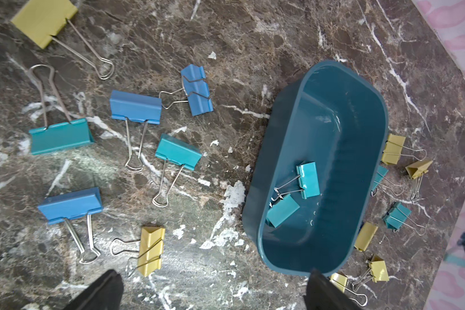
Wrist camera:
**If a gripper meant to grasp the leftmost of the mustard yellow binder clip near (42, 17) or the teal binder clip near (175, 152) in the image slipped onto the other one, which did it end up grasping?**
The teal binder clip

**What sign is the mustard yellow binder clip near (42, 17)'s horizontal offset from centre if leftward counts as positive, negative or positive?**
Positive

**Printing this photo line by line beginning at the top, would the teal binder clip near (175, 152) start printing later than the mustard yellow binder clip near (42, 17)?**
Yes

**After a quarter turn clockwise of the image, which of the mustard yellow binder clip near (42, 17) or the teal binder clip near (175, 152) lies closer to the left edge?**
The teal binder clip

